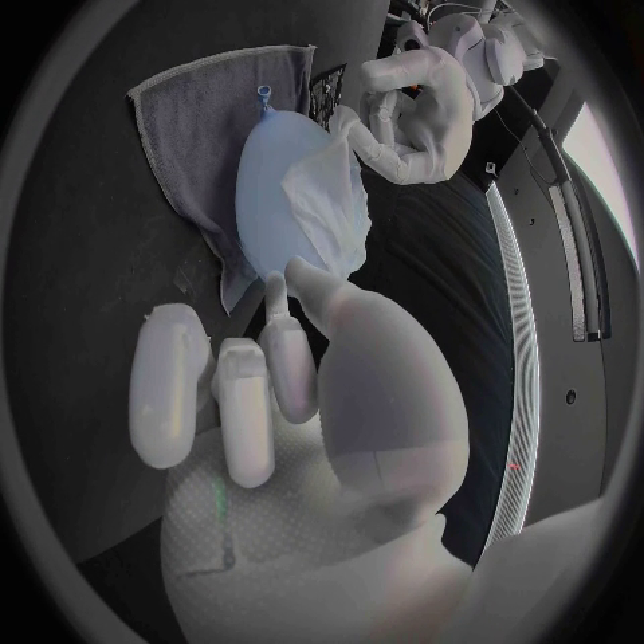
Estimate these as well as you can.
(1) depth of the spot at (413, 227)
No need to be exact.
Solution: 105 centimeters.
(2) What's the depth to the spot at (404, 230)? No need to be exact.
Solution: 103 centimeters.
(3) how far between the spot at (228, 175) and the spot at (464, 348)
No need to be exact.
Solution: 124 centimeters.
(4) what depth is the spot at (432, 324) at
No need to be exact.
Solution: 87 centimeters.
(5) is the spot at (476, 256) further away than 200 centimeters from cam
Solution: No.
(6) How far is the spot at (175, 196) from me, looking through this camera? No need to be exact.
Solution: 12 centimeters.
